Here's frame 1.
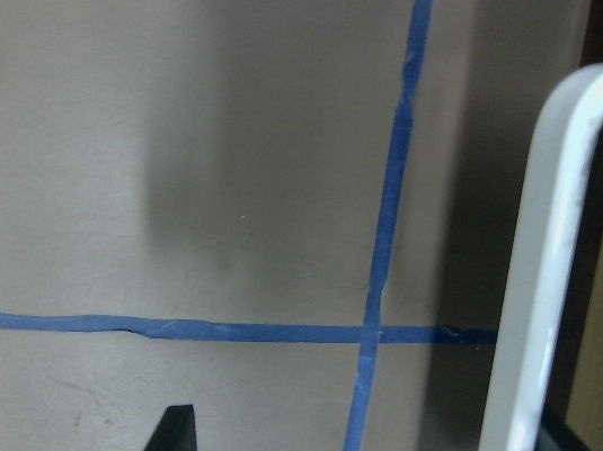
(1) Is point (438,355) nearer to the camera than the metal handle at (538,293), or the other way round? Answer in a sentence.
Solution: The closer one is the metal handle at (538,293).
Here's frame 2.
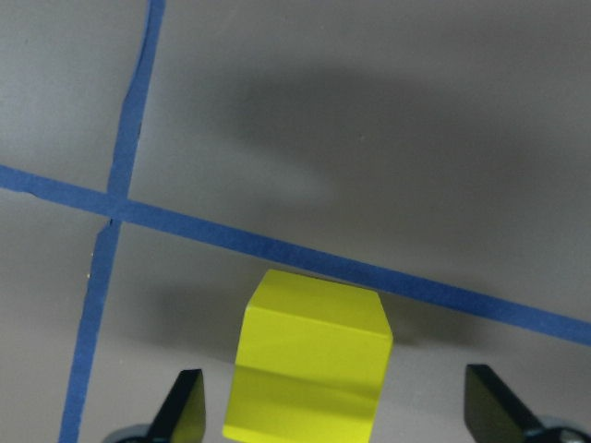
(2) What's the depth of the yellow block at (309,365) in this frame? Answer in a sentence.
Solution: Its depth is about 5.5 inches.
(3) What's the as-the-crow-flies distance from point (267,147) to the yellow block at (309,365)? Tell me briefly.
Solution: Somewhere around 3.6 inches.
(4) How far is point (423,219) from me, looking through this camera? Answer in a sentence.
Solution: It's about 7.2 inches away.
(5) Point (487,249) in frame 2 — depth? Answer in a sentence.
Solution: It's about 7.2 inches away.
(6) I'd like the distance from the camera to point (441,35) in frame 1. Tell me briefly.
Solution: Depth: 10.2 inches.
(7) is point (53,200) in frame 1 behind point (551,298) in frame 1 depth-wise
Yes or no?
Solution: yes
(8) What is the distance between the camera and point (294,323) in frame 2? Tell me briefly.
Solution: About 5.5 inches.
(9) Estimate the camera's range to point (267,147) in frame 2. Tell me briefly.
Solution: About 7.2 inches from the camera.
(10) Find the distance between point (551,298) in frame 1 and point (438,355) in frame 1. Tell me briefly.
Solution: Estimated: 6.3 inches.
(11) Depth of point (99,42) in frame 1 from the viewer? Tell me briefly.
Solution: Looks like 9.1 inches.
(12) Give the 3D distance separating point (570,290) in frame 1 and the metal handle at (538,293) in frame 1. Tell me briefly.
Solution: roughly 2.6 inches
